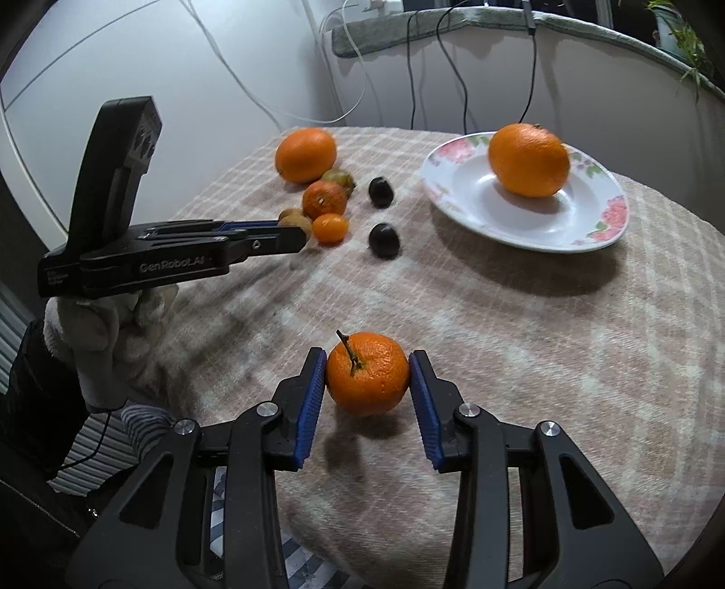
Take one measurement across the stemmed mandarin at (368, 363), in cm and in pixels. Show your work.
True size ≈ 3.6 cm
Edge pixels: (368, 331), (368, 416)
Apparent size = 416 − 331 = 85 px
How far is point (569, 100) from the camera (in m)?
0.292
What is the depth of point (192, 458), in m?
0.053
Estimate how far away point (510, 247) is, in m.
0.183
